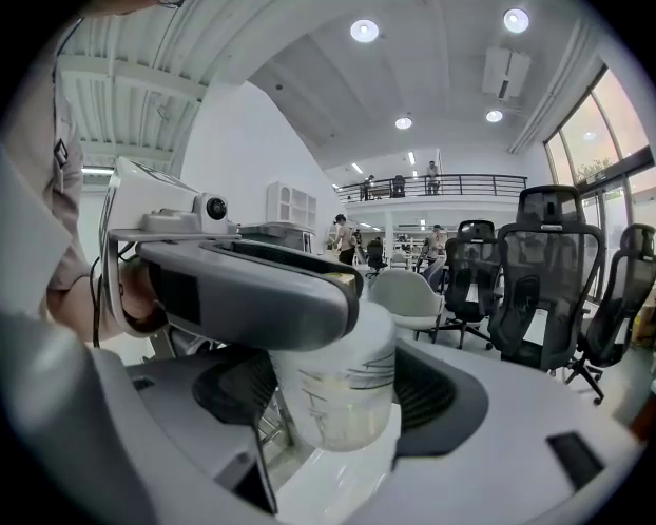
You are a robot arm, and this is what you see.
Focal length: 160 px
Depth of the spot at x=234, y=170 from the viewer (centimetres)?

178.5 cm or so.

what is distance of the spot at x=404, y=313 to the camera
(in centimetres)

Around 83.8 cm.

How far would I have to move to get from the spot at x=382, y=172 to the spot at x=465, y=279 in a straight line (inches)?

About 245.7 in, straight-line.

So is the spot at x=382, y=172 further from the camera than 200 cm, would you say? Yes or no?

yes

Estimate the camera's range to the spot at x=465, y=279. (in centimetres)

Roughly 109.5 cm from the viewpoint.

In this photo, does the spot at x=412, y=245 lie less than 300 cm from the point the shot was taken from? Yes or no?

no

